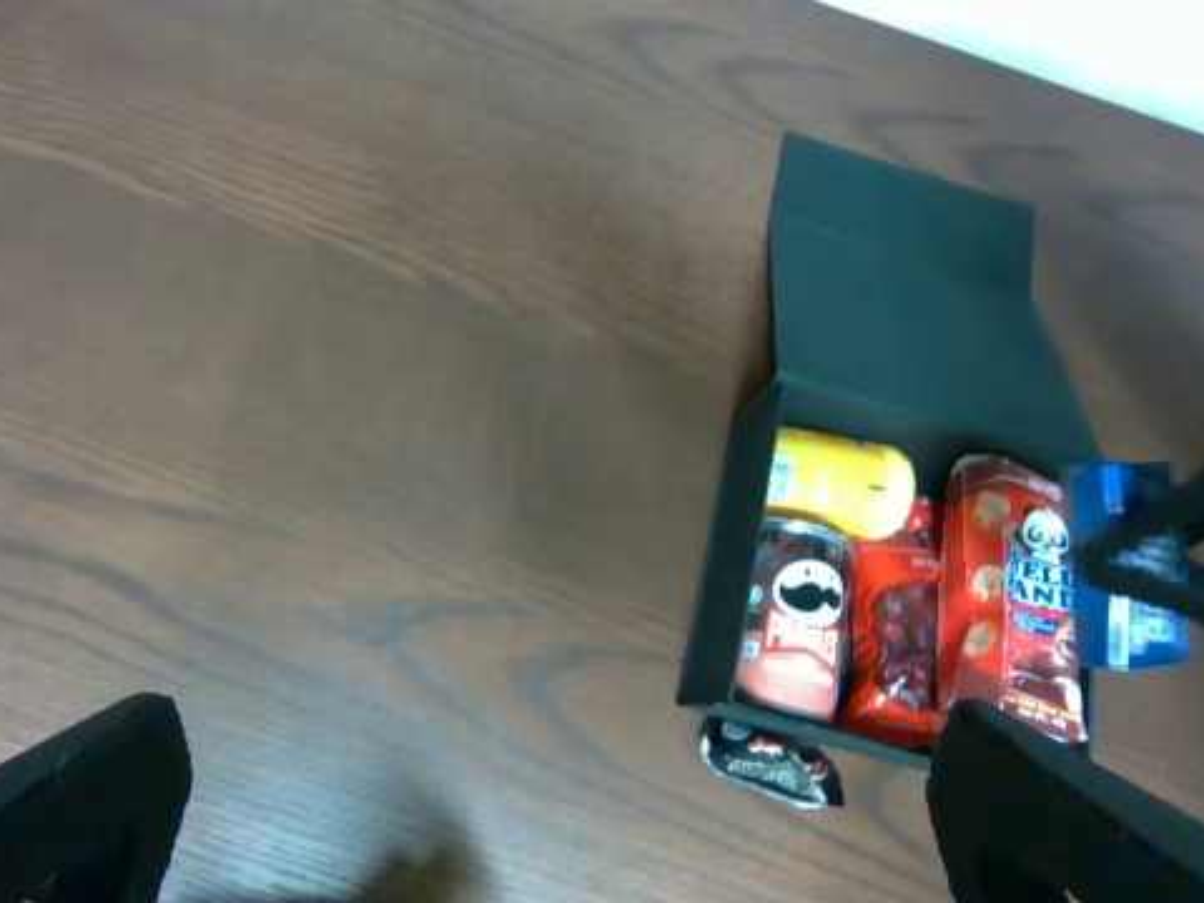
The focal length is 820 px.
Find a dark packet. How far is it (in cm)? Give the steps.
Pixel: (761, 761)
Edges: (701, 741), (839, 787)
Size in pixels = √((839 - 701)² + (787 - 741)²) = 145 px
True size ≈ 8.0 cm
Distance = focal length × true size / size in pixels = 820 × 8.0 / 145 = 45.2 cm
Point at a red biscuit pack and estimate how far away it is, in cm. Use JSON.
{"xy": [1007, 630], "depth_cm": 41.6}
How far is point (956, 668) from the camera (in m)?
0.428
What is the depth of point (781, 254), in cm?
55.1
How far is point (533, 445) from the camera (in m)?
0.510
